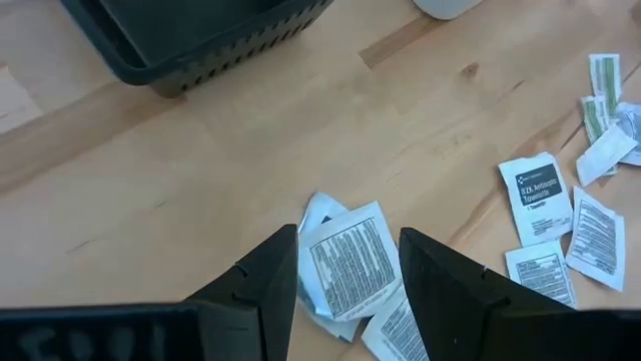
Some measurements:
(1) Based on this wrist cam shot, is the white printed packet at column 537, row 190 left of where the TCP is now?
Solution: nope
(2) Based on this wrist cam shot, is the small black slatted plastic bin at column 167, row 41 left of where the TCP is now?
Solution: yep
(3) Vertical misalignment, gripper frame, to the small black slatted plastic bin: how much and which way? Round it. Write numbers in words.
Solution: up: seven centimetres
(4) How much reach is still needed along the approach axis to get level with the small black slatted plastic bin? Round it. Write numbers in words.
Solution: seven centimetres
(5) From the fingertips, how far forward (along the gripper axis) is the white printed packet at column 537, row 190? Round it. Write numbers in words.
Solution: ten centimetres
